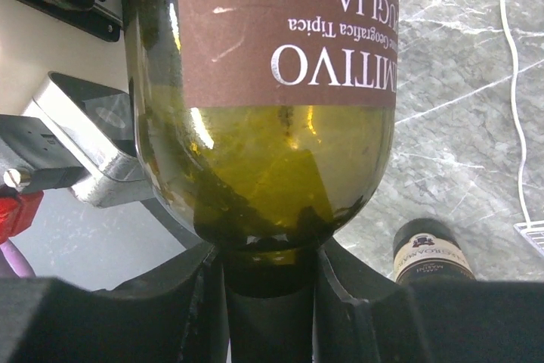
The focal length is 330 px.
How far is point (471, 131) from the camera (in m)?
0.371
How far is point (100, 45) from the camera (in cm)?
11.8
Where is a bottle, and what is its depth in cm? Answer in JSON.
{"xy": [429, 260], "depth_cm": 30.2}
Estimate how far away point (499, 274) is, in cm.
39.7
